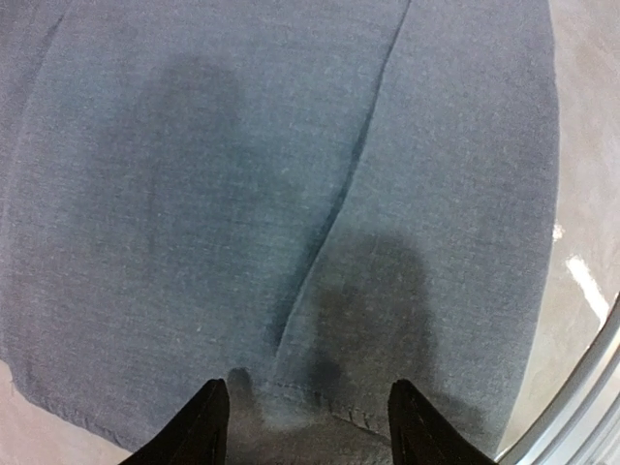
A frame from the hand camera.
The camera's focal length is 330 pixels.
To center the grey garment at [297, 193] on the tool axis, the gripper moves 0.4 centimeters to the left and 4.9 centimeters up.
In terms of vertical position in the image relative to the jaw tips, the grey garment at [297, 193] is further up.
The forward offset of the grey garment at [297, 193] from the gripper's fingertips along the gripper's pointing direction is 4.9 centimeters.
